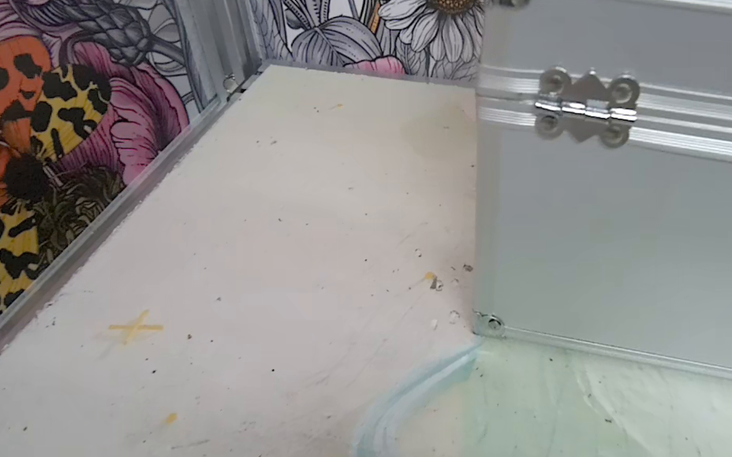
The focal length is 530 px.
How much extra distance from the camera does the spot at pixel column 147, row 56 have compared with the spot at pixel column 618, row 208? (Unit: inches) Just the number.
10.3
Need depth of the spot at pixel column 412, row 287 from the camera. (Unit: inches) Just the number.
10.8
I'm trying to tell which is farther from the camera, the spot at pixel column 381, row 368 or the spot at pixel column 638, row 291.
spot at pixel column 381, row 368
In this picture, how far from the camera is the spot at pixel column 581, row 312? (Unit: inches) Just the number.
8.4
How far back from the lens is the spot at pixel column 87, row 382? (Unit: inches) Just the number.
10.3
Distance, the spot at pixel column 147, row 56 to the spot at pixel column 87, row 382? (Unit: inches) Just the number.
10.0
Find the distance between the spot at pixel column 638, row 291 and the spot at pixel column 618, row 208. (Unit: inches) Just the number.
1.6
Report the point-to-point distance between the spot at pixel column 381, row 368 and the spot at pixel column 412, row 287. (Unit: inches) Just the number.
1.8
